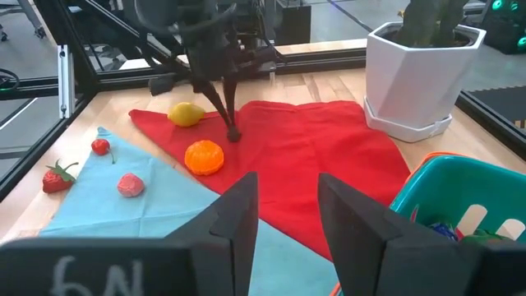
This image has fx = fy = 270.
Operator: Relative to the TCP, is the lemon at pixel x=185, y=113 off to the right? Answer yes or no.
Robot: no
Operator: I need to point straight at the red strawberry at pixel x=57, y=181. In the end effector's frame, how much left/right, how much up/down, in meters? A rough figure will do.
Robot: left by 0.29 meters; down by 0.11 meters
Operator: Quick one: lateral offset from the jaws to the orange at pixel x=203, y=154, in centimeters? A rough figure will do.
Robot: left by 9 centimeters
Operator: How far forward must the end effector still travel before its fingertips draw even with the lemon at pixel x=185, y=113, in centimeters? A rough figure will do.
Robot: 34 centimeters
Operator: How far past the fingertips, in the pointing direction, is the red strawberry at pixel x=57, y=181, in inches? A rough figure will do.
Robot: 9 inches
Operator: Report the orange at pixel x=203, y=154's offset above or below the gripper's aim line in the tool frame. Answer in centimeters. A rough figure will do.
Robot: down by 8 centimeters
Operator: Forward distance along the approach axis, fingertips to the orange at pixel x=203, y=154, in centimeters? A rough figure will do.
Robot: 24 centimeters
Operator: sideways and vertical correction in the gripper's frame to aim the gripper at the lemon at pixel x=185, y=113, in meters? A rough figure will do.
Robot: left by 0.14 meters; down by 0.05 meters
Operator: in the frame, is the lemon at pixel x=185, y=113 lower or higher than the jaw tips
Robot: higher
